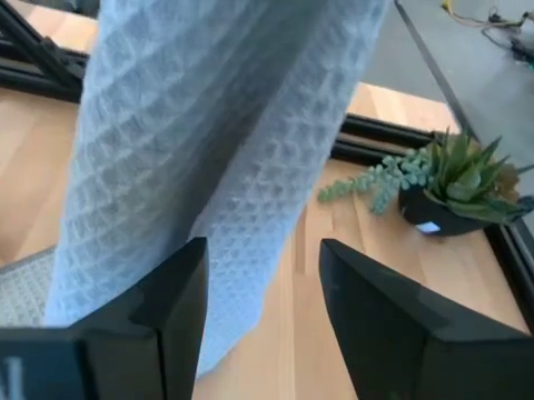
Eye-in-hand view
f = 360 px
To reach the hanging cloth at (200, 132), how far do I go left or right, up or down, forward or back, in mm?
left: 16mm, up: 39mm, back: 1mm

What's the spacing between the jaw tips and the small potted plant at (446, 182), in mm?
approx. 311mm

